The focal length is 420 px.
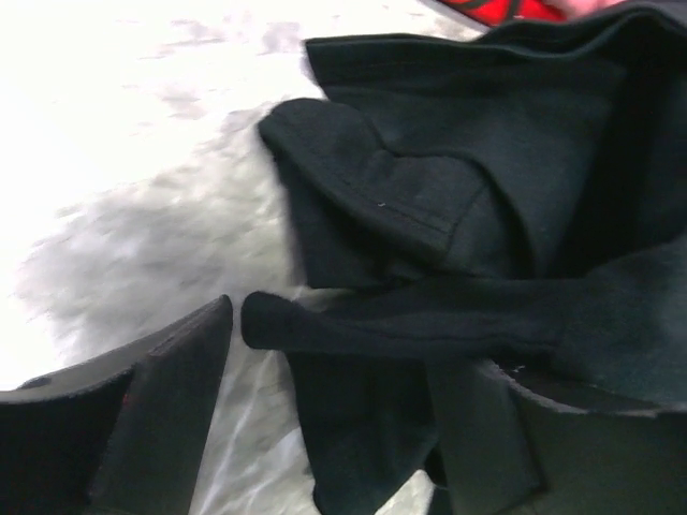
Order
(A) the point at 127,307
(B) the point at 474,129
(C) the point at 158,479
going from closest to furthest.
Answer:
(C) the point at 158,479
(A) the point at 127,307
(B) the point at 474,129

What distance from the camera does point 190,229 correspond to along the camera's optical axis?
0.521 feet

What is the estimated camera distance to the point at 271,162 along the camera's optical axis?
0.571 feet

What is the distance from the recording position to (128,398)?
0.080 m

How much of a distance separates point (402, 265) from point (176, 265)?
87 mm

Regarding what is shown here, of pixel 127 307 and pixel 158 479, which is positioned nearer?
pixel 158 479

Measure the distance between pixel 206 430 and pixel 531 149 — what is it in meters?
0.155

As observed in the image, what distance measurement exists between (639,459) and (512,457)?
28 mm

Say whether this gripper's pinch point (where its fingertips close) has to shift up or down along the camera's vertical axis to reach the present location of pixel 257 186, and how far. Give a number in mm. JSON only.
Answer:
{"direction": "up", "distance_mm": 48}

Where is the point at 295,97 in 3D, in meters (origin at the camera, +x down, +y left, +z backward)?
(-0.069, 0.020, -0.178)

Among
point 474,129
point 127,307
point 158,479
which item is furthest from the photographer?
point 474,129

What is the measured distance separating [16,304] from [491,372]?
14.2 centimetres

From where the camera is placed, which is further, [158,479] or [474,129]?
[474,129]

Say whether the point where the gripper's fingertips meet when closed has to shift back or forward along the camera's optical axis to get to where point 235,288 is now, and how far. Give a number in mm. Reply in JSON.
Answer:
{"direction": "forward", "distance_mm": 21}

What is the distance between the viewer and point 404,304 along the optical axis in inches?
6.00

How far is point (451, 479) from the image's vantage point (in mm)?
110

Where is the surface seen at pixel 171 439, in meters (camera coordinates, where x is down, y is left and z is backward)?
(0.043, 0.041, -0.100)

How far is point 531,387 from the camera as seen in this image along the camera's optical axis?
7.5 centimetres

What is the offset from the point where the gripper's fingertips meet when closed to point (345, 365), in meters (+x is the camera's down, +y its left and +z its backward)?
(0.028, -0.007, -0.032)

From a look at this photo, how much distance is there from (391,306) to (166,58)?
0.121 m

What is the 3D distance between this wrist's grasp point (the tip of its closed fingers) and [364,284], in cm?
3.4

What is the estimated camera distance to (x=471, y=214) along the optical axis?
0.158 meters

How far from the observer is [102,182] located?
0.466ft

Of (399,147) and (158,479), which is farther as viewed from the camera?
(399,147)

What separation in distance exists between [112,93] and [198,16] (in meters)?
0.044

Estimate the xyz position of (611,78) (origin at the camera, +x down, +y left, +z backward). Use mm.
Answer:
(-69, -103, -159)

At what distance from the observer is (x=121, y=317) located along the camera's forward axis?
0.487 ft
